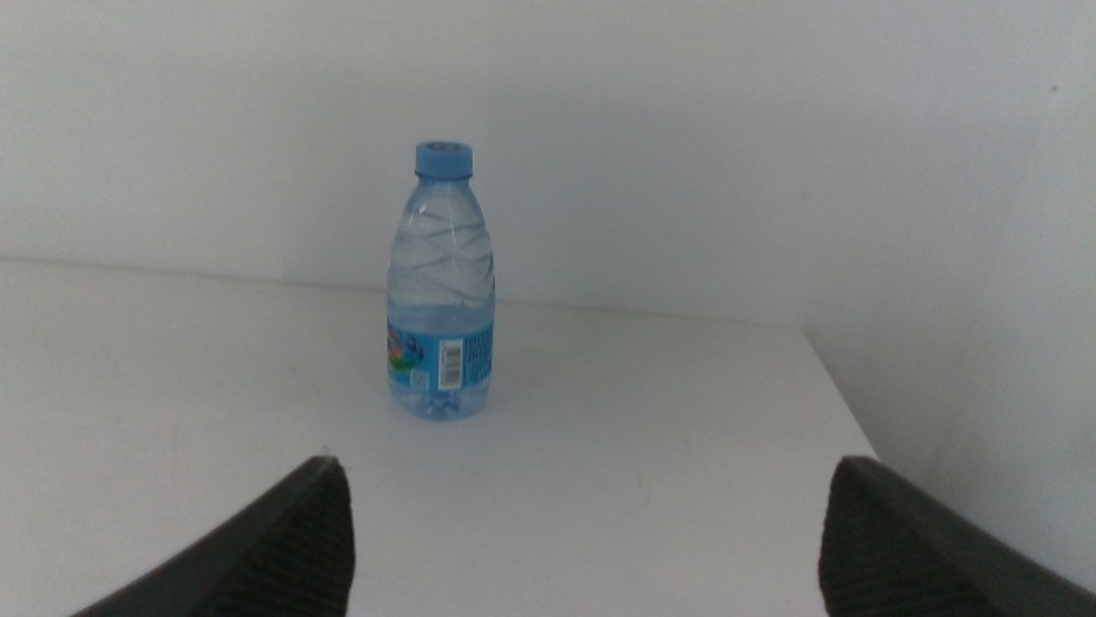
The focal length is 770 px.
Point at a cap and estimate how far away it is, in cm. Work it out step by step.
Pixel: (442, 156)
Edges: (416, 160), (471, 160)
Size in pixels = 471 - 416 = 55 px
Real size ~ 3.0 cm
Depth = focal length * real size / size in pixels = 770 * 3.0 / 55 = 42.0 cm
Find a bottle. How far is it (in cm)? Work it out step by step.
Pixel: (442, 259)
Edges: (440, 143), (440, 419)
Size in pixels = 419 - 143 = 276 px
Real size ~ 16.7 cm
Depth = focal length * real size / size in pixels = 770 * 16.7 / 276 = 46.6 cm
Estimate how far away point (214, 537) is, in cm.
9.0
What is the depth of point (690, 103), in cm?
59.0
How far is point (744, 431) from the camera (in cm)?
51.0
